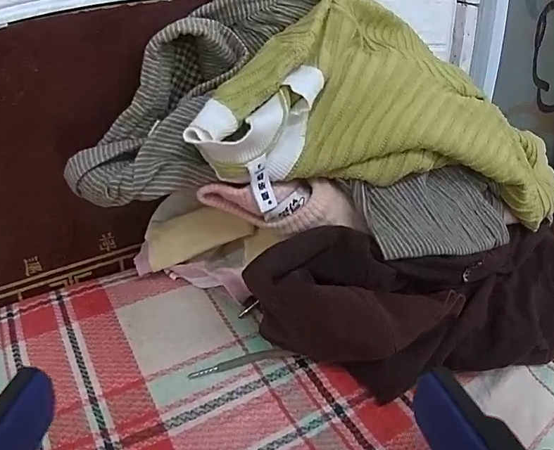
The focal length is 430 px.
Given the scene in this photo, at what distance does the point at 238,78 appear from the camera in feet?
0.904

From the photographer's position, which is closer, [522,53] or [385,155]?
[385,155]

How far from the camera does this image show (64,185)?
318 mm

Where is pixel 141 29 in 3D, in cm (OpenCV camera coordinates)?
(-10.0, -15.3, 29.9)

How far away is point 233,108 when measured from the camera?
0.879 ft

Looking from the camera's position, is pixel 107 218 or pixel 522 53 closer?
pixel 107 218

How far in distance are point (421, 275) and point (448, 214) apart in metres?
0.050

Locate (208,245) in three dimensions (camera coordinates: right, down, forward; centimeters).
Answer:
(-5.2, 1.6, 33.1)

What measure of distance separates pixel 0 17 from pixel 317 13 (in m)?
0.246

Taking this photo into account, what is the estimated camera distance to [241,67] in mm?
284

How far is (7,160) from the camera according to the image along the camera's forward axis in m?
0.282

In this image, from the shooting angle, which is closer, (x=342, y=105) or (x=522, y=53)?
(x=342, y=105)

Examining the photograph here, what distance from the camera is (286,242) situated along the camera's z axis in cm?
27.0

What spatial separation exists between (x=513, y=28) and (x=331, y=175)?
60.1 cm

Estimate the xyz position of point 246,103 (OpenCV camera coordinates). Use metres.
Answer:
(-0.019, -0.078, 0.270)

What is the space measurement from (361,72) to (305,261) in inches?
5.51

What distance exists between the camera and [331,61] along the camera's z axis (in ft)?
0.950

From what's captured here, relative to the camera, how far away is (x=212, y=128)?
262mm

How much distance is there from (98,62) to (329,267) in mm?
224

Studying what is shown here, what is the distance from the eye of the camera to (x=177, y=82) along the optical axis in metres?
0.295

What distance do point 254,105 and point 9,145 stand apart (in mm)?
185
